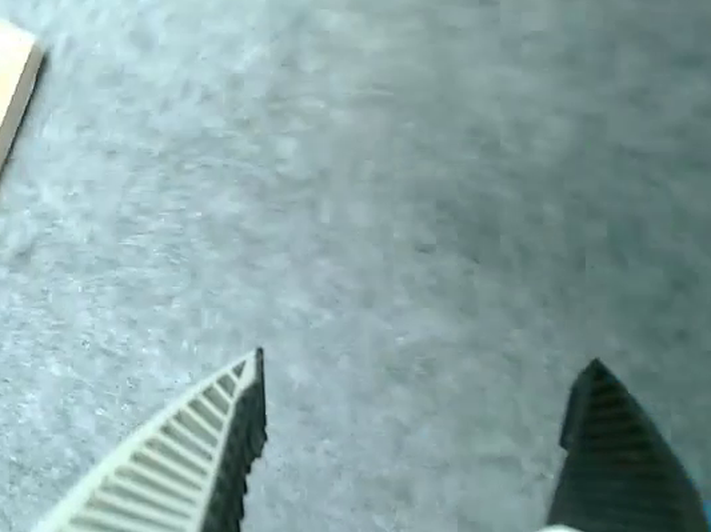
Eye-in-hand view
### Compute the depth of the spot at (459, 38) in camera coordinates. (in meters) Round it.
0.22 metres.

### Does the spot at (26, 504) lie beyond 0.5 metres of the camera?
No.

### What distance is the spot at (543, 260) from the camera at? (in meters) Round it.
0.22 metres.

